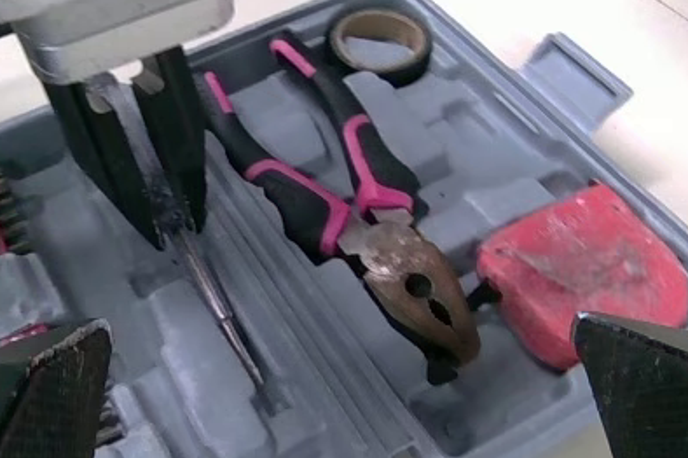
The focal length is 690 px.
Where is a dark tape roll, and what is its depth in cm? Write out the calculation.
Pixel: (376, 25)
Edges: (329, 26), (428, 59)
Size in the image = √((428 − 329)² + (59 − 26)²) = 104 px
Real size ≈ 4.4 cm
Depth = focal length × real size / size in the image = 690 × 4.4 / 104 = 29.2 cm
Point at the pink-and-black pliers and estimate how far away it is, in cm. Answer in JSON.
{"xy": [407, 273], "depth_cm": 21.8}
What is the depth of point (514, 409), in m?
0.200
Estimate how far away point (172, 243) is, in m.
0.232
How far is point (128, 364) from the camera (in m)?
0.212
